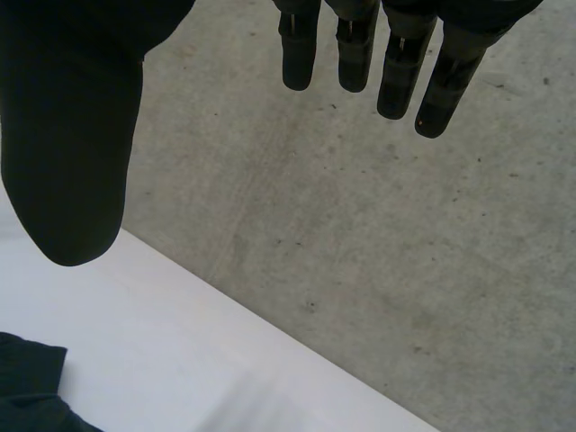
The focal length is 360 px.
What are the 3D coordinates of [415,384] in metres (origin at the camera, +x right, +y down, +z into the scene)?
(0.233, 0.307, 0.629)

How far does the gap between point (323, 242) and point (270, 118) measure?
25.8 centimetres

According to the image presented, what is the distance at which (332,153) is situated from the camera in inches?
25.68

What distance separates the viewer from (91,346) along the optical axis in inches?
16.67

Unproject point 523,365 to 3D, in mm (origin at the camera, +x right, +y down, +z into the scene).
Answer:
(394, 252, 580)

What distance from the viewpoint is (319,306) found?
672mm

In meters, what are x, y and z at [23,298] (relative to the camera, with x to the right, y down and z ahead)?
(-0.331, 0.108, 0.446)

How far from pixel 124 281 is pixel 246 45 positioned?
0.491m

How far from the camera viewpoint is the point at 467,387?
0.605 m

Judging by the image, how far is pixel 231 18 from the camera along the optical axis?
694 millimetres

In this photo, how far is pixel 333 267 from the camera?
0.661 m

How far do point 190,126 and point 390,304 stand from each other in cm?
52.4

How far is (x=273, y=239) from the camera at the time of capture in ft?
2.272

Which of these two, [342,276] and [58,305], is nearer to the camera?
[58,305]

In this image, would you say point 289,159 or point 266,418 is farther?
point 289,159

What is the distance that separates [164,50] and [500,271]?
0.767 meters

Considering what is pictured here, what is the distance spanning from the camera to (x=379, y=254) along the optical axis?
636mm

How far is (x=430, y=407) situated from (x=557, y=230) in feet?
1.205

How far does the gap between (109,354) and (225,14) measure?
2.074 feet

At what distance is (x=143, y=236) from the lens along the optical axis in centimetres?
77.4

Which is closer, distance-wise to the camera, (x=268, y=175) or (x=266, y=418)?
(x=266, y=418)
